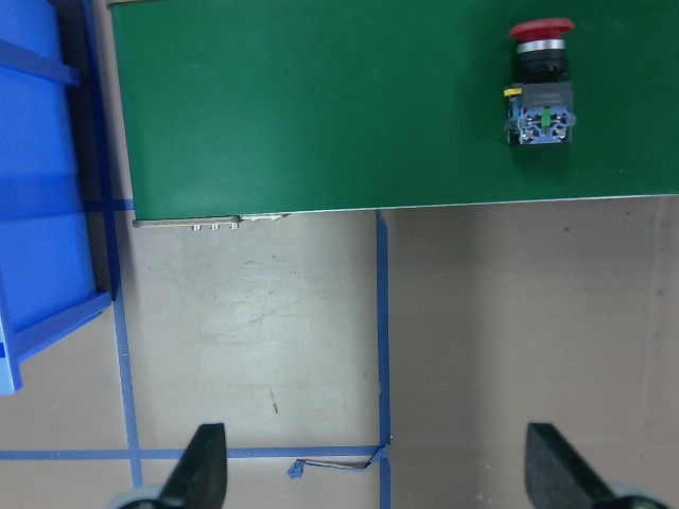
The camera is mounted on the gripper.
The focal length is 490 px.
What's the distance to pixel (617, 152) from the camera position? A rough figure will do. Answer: Roughly 346 mm.
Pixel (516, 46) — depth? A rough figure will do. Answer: 336 mm or so.
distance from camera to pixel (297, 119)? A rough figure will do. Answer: Estimated at 348 mm.
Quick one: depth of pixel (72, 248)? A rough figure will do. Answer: Its depth is about 405 mm.
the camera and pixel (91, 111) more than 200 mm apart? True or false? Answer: true
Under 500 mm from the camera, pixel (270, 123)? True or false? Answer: true
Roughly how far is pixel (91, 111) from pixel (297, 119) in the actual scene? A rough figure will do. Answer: I get 195 mm.
